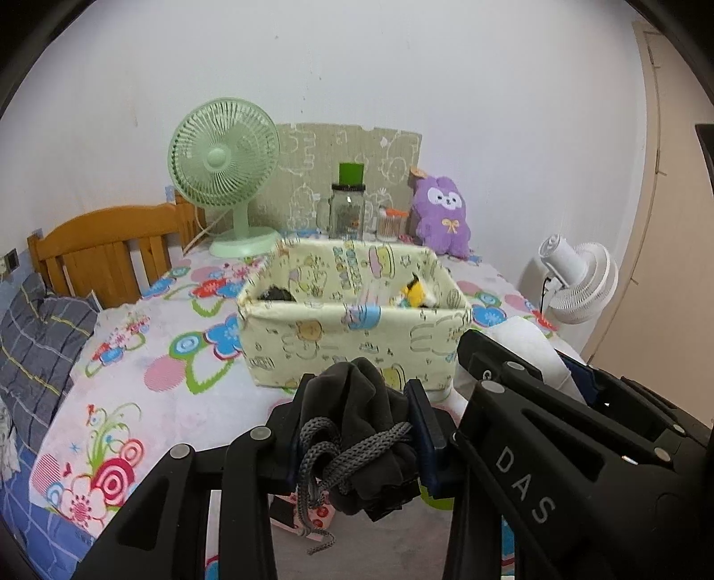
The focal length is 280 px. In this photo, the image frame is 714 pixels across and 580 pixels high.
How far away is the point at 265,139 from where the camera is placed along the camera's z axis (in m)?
0.382

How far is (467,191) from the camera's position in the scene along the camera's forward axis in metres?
0.667

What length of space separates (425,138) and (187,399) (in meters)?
0.718

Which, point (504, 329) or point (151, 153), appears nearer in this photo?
point (504, 329)

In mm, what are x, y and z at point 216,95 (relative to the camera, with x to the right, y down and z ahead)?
(-352, -532, 447)

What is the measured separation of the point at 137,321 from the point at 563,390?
47.3 cm

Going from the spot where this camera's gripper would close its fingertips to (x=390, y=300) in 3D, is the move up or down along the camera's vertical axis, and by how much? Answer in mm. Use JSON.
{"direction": "up", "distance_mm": 49}

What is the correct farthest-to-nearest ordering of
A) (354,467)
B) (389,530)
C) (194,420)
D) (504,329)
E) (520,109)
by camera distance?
(520,109)
(194,420)
(389,530)
(504,329)
(354,467)

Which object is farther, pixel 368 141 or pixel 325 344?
pixel 368 141

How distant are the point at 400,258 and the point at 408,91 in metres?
0.509

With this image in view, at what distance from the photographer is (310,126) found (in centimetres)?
54.1

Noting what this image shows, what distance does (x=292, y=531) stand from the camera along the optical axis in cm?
13.6

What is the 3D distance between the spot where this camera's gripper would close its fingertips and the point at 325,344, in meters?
0.091

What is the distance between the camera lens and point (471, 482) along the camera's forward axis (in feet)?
0.186

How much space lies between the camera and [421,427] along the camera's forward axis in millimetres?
79

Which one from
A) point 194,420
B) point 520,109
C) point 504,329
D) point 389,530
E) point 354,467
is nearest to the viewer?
point 354,467

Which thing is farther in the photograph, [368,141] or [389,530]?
[368,141]

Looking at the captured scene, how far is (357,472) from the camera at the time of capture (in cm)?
7.5

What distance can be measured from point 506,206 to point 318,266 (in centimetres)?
66.3

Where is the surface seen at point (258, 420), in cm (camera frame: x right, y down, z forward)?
(-9.0, 9.6, 21.8)

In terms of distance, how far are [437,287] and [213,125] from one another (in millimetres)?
441

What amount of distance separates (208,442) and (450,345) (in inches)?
8.86

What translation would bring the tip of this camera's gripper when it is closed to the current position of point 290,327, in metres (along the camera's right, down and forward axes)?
(-0.053, -0.022, 0.075)

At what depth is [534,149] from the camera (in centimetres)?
59.5

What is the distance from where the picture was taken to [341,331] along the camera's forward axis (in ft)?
0.688

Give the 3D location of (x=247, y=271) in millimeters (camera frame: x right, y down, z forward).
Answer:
(-201, -71, 461)

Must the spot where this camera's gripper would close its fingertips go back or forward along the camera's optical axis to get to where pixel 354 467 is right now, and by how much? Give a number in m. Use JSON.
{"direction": "back", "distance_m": 0.057}
